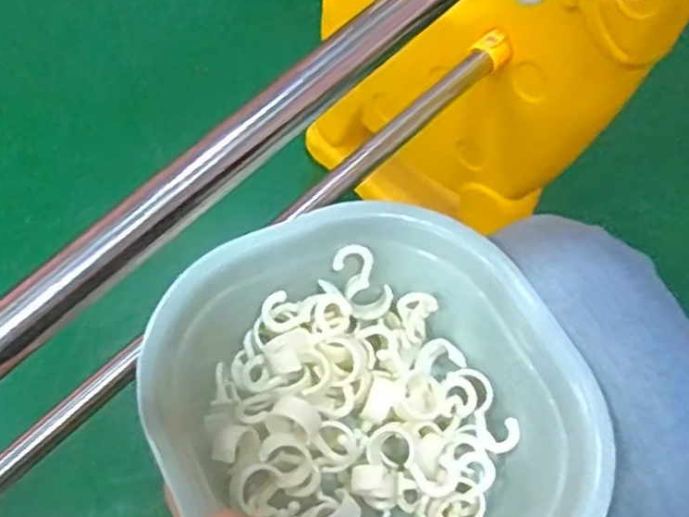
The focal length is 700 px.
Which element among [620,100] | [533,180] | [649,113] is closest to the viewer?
[620,100]

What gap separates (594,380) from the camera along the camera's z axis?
1.367 ft

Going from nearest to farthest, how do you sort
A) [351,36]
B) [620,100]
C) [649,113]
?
1. [351,36]
2. [620,100]
3. [649,113]

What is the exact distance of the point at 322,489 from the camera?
0.429 m

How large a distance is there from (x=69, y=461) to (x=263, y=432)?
526mm

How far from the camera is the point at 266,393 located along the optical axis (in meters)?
0.435

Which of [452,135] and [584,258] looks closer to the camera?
[584,258]

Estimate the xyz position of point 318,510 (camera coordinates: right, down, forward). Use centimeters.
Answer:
(-1.5, 14.8, 40.2)

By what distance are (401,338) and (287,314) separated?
0.252 ft

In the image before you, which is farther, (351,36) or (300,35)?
(300,35)

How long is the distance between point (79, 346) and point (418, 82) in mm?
562

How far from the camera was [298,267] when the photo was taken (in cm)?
45.8

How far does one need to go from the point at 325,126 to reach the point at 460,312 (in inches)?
22.55

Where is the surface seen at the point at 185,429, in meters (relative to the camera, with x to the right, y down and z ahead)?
(-0.089, 0.096, 0.380)

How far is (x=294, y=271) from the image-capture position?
1.506 ft

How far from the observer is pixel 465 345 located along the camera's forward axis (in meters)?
0.472

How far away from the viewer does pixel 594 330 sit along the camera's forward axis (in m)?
0.423

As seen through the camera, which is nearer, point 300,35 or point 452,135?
point 452,135

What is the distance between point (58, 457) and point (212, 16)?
80.5cm

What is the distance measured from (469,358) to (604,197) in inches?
27.54

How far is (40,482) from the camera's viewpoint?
80.7 cm

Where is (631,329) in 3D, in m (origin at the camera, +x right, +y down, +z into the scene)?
(0.165, 0.043, 0.426)

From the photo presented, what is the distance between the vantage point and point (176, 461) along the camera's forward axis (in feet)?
1.160
